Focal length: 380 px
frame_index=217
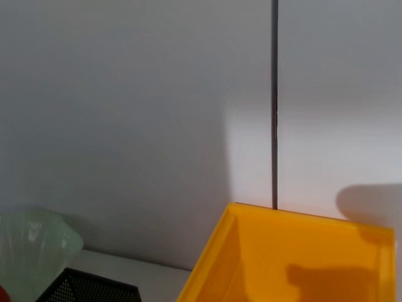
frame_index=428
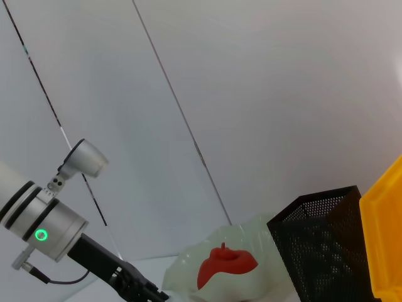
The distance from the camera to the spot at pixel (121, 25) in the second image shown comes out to 0.720 m.
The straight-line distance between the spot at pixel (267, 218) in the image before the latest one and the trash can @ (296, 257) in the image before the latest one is 0.047 m.
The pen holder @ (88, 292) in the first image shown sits 0.315 m from the camera.
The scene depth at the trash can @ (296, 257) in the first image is 0.364 m.
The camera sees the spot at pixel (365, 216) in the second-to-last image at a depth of 0.343 m.
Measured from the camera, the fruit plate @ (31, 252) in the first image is 0.477 m away.
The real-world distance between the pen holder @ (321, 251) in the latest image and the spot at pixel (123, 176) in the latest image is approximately 0.586 m.
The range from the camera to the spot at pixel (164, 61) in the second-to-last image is 0.343 m.
